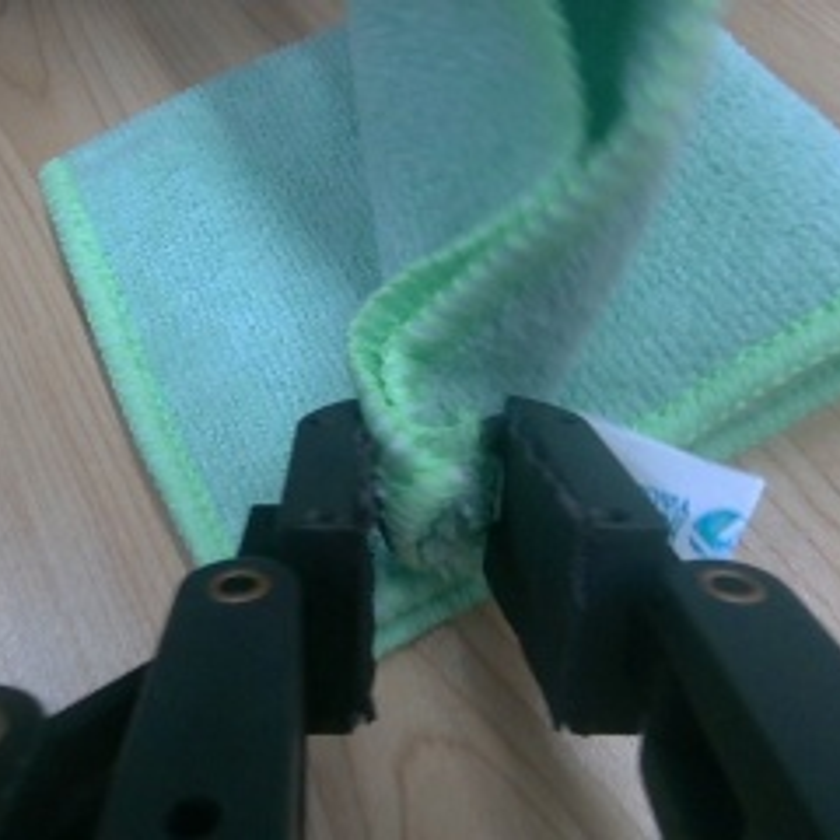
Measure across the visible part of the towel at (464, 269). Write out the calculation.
Real size ≈ 13.3 cm
Endpoints: (142, 449), (784, 92)
Apparent size = √((784 − 142)² + (449 − 92)²) = 735 px
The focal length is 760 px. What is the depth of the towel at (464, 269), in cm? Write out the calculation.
Depth = focal length × real size ÷ apparent size = 760 × 13.3 ÷ 735 = 13.8 cm
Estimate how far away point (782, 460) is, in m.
0.116
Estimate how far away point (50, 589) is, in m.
0.127
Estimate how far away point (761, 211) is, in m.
0.130
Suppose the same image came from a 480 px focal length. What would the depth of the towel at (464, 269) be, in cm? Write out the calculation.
Depth = focal length × real size ÷ apparent size = 480 × 13.3 ÷ 735 = 8.7 cm
